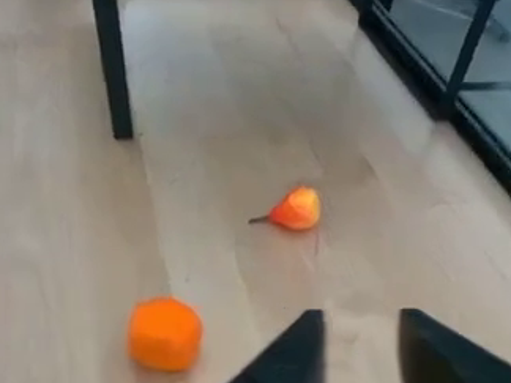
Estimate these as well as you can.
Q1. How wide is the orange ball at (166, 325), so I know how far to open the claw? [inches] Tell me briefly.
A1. Roughly 1.5 inches.

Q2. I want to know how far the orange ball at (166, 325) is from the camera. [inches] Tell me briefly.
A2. Roughly 10.6 inches.

